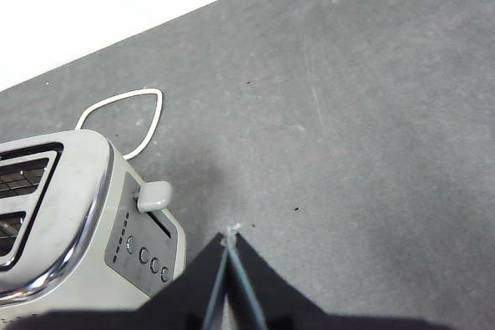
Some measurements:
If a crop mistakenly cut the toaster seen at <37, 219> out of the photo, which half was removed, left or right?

left

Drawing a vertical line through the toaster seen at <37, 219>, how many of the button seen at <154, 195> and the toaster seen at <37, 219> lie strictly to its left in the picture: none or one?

none

